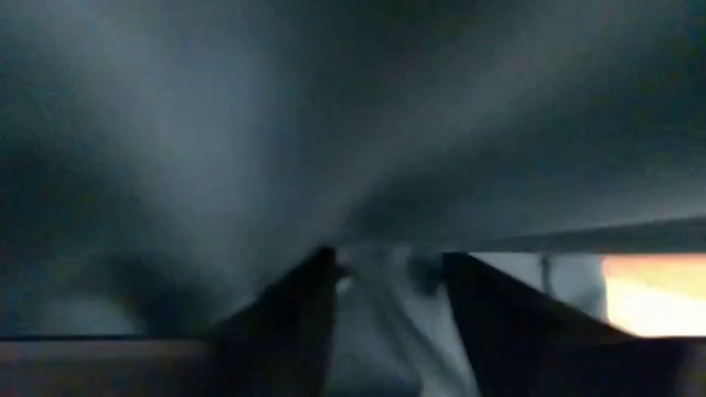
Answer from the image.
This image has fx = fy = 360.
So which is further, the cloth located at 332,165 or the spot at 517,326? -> the cloth located at 332,165
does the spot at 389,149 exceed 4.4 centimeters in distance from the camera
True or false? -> true
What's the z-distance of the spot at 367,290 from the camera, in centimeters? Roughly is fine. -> ~11 centimeters
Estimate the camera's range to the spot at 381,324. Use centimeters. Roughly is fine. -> ~11 centimeters
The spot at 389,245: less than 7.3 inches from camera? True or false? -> true
